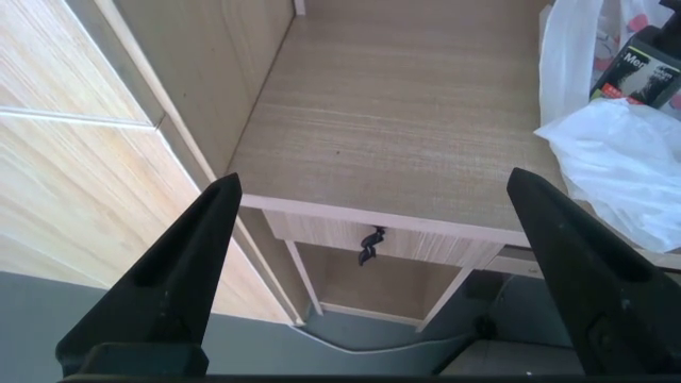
How much farther from the viewer is the surface at (567, 59) than the surface at (175, 315), in centimetres? Answer in JSON. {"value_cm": 26.7}
Say which is more distant from the camera: the surface at (258, 147) or the surface at (667, 195). Answer in JSON. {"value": "surface at (258, 147)"}
Let me know the depth of the surface at (608, 283). Use centimetres. Answer in JSON. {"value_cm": 8.0}
what is distance of the surface at (477, 222) to the camera
Use centimetres. Answer in JSON. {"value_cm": 33.9}
the depth at the surface at (388, 45), in centimetres? Answer in JSON. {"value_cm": 47.6}
What's the spatial distance between the surface at (175, 315) and the surface at (608, 283), in centimetres? Answer in JSON. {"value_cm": 10.1}
Can you measure the surface at (567, 59) to the surface at (477, 222), in centimetres? Answer in JSON. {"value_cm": 19.1}
